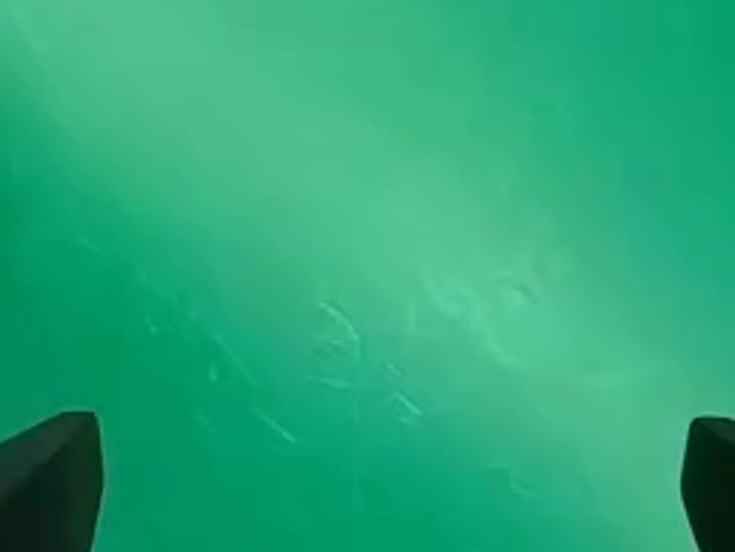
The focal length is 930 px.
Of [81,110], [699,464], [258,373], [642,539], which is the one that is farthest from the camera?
[81,110]

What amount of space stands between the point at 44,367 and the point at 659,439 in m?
0.24

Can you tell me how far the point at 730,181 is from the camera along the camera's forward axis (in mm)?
356

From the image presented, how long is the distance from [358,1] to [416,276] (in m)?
0.13

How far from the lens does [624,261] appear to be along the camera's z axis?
0.35m

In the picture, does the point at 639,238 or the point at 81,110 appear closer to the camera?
the point at 639,238

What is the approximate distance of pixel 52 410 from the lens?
0.38 meters

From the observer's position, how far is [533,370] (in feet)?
1.14

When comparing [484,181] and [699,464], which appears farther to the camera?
[484,181]

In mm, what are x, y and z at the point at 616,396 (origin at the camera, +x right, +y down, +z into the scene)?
(90, 44, 341)

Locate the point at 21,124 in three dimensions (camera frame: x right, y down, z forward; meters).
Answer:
(-0.159, -0.069, 0.416)

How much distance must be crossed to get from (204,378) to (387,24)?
16.9 cm

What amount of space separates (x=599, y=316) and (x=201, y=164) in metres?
0.17

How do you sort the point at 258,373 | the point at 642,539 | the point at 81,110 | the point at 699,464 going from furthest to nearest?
the point at 81,110
the point at 258,373
the point at 642,539
the point at 699,464

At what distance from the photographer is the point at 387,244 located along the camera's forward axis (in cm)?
37.2

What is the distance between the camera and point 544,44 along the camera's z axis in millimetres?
385

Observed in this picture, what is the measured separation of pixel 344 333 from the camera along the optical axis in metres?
0.36

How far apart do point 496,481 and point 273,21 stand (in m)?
0.22

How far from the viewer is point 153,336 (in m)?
0.38

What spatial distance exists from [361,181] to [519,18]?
0.09m

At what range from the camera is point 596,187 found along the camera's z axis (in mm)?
364

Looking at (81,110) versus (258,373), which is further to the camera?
(81,110)

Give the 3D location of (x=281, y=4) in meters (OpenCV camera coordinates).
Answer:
(-0.039, -0.120, 0.411)
